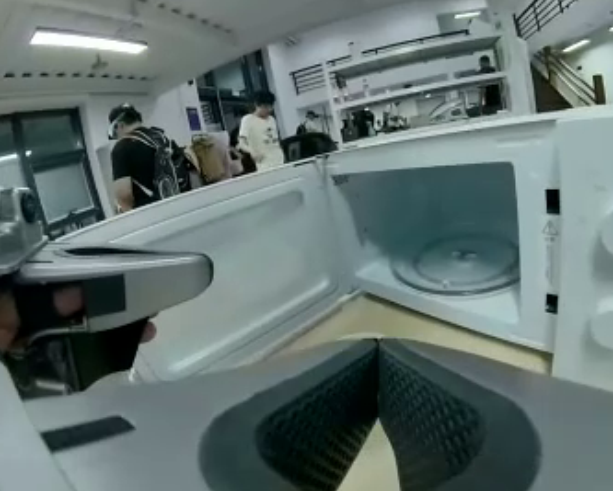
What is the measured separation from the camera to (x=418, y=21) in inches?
126.78

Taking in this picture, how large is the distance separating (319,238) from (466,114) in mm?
2695

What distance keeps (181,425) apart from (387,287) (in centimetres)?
38.9

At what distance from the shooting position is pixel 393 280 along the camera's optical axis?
1.385ft

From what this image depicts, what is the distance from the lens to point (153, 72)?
3636 millimetres

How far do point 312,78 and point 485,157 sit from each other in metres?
5.252

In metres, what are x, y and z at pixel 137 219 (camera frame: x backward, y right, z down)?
(-0.322, -0.202, -0.025)

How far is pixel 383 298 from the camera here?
0.458m

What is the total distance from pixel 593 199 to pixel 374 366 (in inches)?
6.62

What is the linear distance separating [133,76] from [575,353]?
16.849ft

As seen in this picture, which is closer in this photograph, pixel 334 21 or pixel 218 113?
pixel 334 21

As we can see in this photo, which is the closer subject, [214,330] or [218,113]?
[214,330]

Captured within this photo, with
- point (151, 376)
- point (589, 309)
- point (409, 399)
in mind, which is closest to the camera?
point (409, 399)

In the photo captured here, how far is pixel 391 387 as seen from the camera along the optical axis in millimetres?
100

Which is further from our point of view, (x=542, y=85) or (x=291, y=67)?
(x=291, y=67)

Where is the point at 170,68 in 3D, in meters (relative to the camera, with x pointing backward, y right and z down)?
(-3.663, -2.197, -2.517)

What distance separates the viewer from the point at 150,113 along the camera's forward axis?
4155mm

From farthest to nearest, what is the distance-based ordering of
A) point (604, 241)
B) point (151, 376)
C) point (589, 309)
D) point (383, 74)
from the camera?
point (383, 74) > point (151, 376) > point (589, 309) > point (604, 241)

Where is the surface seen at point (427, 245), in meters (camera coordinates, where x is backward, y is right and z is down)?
(-0.487, 0.224, 0.005)

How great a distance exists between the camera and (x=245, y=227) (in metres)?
0.396

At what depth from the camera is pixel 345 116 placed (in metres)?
2.908

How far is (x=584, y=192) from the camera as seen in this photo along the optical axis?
0.118 m

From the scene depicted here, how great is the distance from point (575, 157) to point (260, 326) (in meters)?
0.428
